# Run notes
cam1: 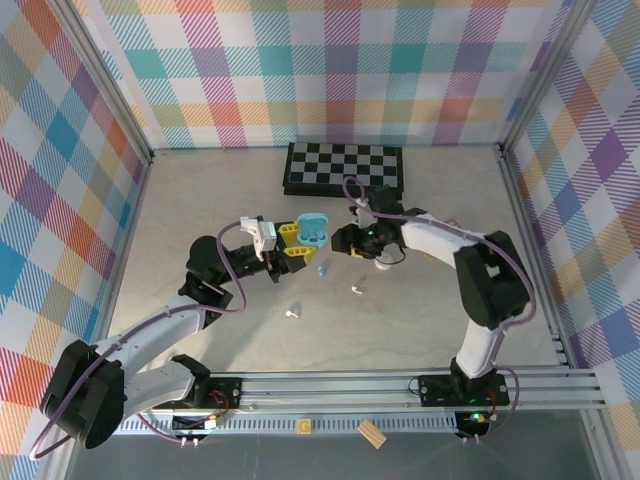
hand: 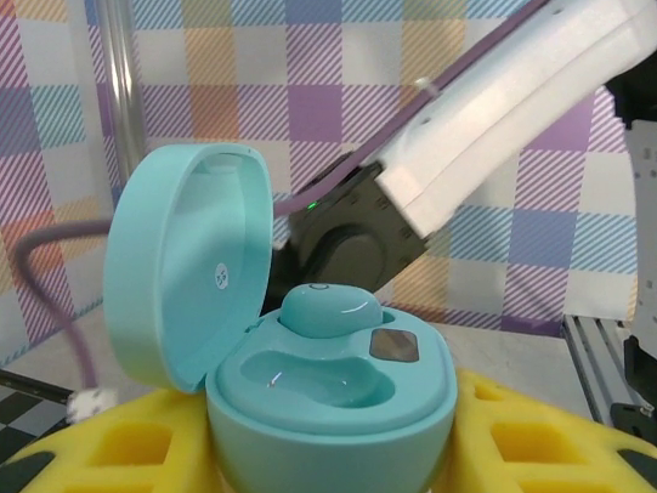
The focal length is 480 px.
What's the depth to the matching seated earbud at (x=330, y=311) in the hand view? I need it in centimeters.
8.5 cm
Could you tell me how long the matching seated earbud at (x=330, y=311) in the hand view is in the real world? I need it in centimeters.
2.0 cm
